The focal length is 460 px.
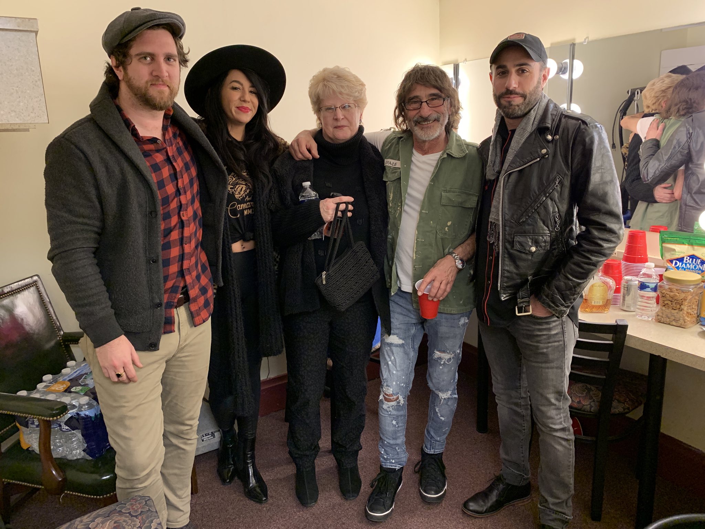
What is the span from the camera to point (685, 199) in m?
1.82

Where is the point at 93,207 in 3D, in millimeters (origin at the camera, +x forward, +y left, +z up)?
(1193, 671, 149)

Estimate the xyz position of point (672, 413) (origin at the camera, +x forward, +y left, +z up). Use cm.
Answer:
(198, -137, -64)

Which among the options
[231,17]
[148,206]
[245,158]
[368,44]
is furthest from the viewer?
[368,44]

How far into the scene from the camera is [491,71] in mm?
1527

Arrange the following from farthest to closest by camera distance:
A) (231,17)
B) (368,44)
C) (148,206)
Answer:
1. (368,44)
2. (231,17)
3. (148,206)

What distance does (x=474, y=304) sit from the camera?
5.57 feet

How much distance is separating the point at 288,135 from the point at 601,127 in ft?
5.42

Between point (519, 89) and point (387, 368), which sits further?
point (387, 368)

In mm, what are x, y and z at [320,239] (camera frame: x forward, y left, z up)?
(1669, 116, 91)

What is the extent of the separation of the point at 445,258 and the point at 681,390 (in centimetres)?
124

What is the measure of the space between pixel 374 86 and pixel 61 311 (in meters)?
2.09

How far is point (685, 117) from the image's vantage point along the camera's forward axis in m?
1.79

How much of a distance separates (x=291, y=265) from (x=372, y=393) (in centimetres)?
137

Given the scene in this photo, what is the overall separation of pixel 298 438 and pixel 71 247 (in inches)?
43.6

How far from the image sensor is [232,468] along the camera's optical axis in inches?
81.7

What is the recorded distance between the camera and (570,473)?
1561mm

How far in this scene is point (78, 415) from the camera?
5.28 ft

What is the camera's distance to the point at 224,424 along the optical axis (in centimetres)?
201

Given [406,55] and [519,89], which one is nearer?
[519,89]

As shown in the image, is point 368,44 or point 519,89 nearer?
point 519,89

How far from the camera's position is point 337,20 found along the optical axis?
8.46ft

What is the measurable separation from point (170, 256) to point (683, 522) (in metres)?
1.43
